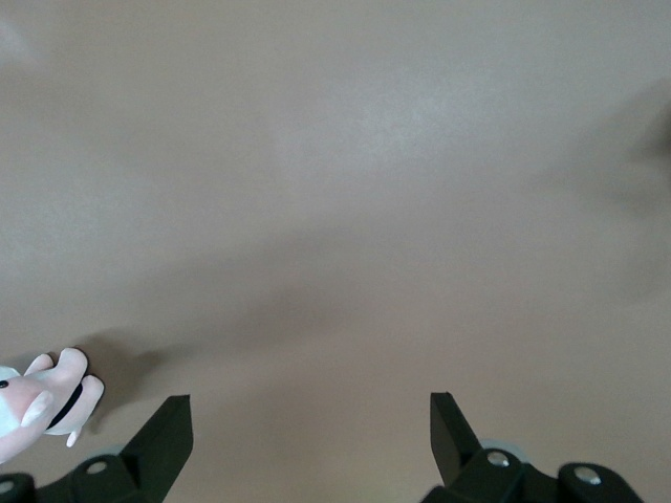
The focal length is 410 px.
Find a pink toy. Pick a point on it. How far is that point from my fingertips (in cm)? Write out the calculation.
Where the fingertips would meet: pixel (311, 400), depth ~ 16.4 cm
Pink toy: pixel (49, 400), depth ~ 49.3 cm
Forward = object depth - fingertip depth = 49.3 - 16.4 = 32.9 cm
Right of the fingertips ~ -34.3 cm
Down from the fingertips ~ 12.1 cm
Total distance = sqrt(forward**2 + right**2 + down**2) = sqrt(32.9**2 + (-34.3)**2 + 12.1**2) = 49.0 cm
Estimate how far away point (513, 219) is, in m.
0.570
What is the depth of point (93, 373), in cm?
62.0
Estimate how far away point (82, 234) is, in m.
0.582
